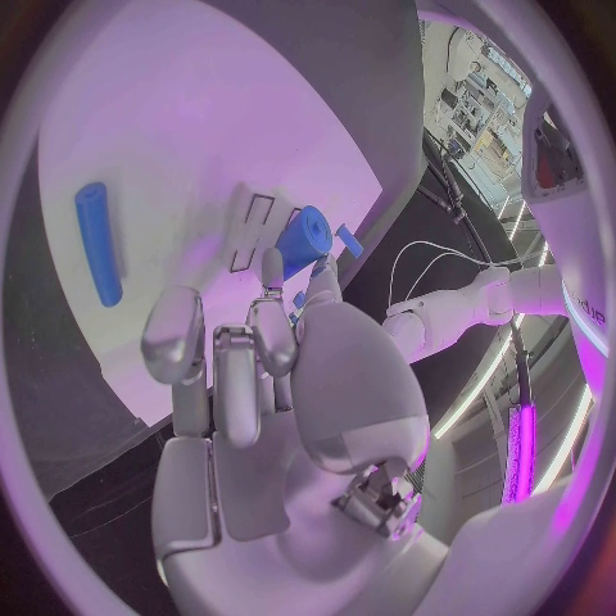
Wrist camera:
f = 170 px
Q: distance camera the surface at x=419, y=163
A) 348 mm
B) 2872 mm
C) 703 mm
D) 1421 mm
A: A) 348 mm
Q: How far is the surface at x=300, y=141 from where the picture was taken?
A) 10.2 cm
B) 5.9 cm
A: A) 10.2 cm
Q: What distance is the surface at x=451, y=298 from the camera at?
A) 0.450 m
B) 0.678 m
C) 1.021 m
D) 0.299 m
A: D) 0.299 m
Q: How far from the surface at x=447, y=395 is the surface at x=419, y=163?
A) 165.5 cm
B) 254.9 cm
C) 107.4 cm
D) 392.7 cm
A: C) 107.4 cm
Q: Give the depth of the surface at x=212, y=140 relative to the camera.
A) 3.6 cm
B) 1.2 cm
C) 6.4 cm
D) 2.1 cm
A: C) 6.4 cm
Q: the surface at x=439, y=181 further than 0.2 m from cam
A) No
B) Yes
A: B) Yes
